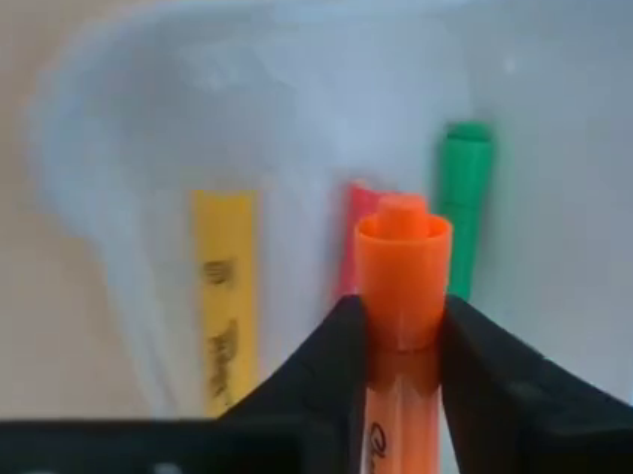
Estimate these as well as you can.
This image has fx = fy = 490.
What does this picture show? A black gripper holds an orange marker over a whitish container with several other colored markers in it.
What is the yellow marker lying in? A whitish container
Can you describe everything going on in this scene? A black gripper is holding an orange marker above a pale, whitish container. Inside the container are a yellow, a red and a green marker, all a little blurry. A tan surface is visible to the left of the container.
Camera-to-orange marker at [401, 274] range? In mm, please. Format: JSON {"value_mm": 89}
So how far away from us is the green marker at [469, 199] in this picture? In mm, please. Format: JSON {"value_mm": 166}
